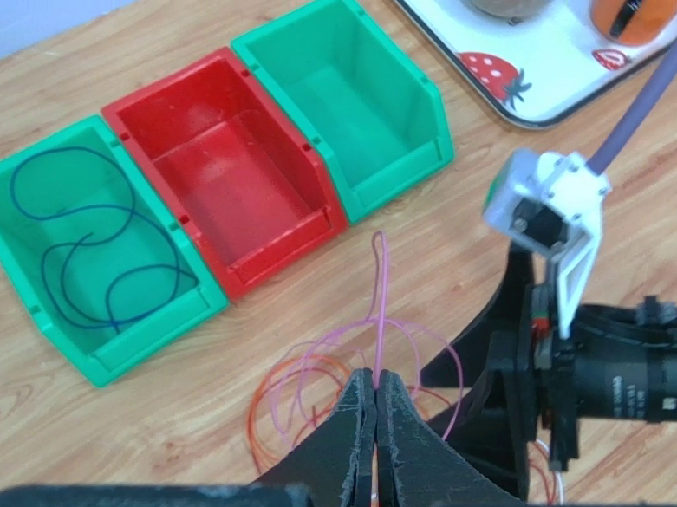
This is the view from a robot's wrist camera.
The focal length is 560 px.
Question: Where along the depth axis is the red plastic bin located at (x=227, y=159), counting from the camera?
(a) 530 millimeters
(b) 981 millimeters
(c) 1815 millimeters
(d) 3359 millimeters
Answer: (a)

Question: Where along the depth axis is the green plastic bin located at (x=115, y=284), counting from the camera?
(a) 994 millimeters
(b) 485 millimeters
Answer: (b)

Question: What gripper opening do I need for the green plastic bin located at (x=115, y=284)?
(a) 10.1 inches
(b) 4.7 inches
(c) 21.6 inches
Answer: (b)

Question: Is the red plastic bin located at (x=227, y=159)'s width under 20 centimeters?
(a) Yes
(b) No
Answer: (a)

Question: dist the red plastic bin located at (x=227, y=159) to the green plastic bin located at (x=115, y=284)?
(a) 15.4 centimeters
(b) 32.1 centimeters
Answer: (a)

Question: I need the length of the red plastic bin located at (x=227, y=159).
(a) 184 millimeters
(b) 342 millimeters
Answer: (a)

